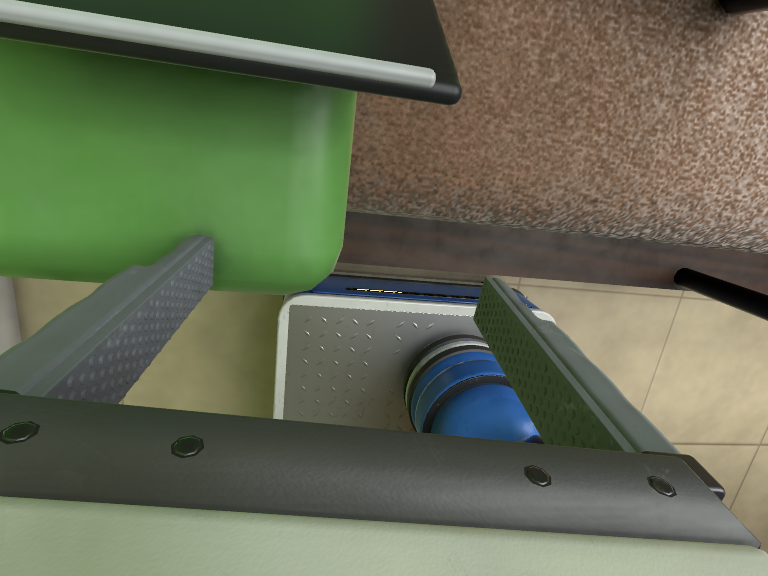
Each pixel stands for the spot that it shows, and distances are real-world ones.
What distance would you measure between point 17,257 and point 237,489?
0.198m

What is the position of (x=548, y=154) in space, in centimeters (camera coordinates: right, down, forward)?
(16.9, -13.7, 44.0)

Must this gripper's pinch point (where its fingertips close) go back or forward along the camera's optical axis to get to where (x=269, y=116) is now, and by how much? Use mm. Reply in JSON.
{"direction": "back", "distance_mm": 23}

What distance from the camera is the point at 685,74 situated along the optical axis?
17.08 inches

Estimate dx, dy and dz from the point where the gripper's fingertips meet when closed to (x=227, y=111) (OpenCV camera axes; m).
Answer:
(-0.051, -0.071, -0.026)

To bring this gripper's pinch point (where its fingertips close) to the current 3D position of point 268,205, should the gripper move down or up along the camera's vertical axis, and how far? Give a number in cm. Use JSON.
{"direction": "up", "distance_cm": 3.4}

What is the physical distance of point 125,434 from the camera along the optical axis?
6.7cm

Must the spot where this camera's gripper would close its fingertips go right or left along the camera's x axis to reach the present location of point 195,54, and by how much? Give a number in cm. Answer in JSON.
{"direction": "left", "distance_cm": 4.1}

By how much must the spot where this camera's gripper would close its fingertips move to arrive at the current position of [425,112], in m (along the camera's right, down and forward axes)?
(0.056, -0.165, 0.203)

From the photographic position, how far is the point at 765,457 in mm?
1426

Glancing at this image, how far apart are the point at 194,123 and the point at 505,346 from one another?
16.1cm

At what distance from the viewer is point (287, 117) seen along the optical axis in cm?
18.6

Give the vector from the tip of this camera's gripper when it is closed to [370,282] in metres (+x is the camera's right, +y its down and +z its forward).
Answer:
(-0.012, -0.008, 0.656)

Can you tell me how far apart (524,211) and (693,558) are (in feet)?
1.476

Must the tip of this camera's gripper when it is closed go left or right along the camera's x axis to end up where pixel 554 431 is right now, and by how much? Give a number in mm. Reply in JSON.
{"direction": "right", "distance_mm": 69}

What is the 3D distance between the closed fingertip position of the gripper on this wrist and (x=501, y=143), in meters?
0.296

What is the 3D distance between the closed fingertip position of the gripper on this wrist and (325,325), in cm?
57.2

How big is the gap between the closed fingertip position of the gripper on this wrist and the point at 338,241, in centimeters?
2.7

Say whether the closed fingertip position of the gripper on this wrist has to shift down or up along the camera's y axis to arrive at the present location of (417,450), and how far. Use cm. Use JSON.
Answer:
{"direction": "down", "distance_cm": 3.2}

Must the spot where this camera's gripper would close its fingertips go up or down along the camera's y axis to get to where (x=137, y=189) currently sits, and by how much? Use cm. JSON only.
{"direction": "up", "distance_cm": 3.9}
